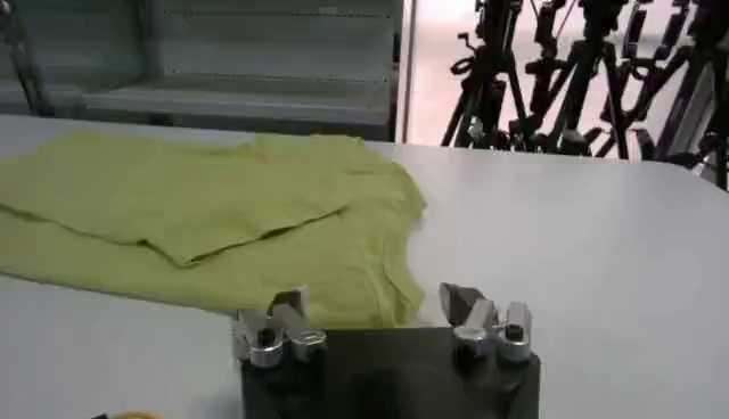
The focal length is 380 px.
### Q: distance between the shirt seen at 218,218 and the point at 553,106? (in m) A rough figure will do. Answer in a sentence.
The distance is about 1.04 meters.

### Which object, the point at 231,366 or the shirt seen at 218,218, has more distance to the camera? Answer in a sentence.
The shirt seen at 218,218 is the more distant one.

### For this image, determine the depth of the point at 553,106. (in m) A rough figure will do. Answer in a sentence.
The camera is 1.08 meters from the point at 553,106.

### If I'm looking through this camera, how far away is the point at 581,294? (in m) A rough figure will do. Tell me briefly.
Depth: 0.26 meters.

### Give an estimate of the distance between the point at 71,107 and the point at 684,134. (in m) A rough figure will do. Tell me briefly.
roughly 1.71 meters

